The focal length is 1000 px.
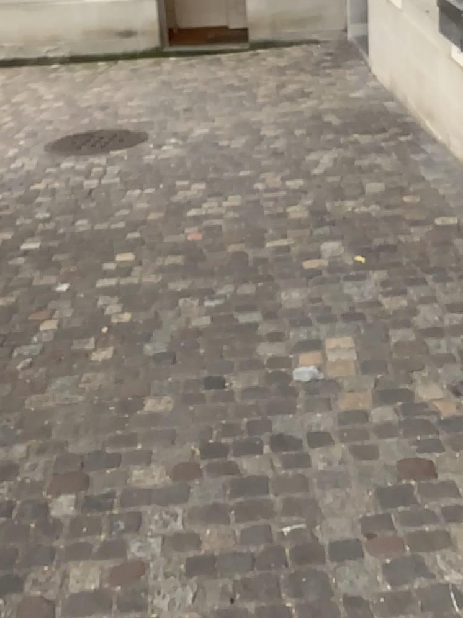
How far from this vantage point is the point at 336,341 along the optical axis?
3.43m

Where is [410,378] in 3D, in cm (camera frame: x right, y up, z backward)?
(54, -21, -312)

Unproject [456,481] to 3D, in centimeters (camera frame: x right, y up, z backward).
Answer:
(56, -42, -260)

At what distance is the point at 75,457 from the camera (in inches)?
115

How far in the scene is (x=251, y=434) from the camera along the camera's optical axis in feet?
9.62

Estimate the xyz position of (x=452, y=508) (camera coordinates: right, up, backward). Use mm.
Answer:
(522, -470, -2498)

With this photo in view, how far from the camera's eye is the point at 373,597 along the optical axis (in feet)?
7.38

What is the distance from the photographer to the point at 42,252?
15.0 ft

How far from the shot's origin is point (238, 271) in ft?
13.5

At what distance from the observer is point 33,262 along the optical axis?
448 cm

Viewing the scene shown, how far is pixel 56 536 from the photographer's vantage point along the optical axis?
8.41 ft

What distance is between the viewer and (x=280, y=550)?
2.43 m
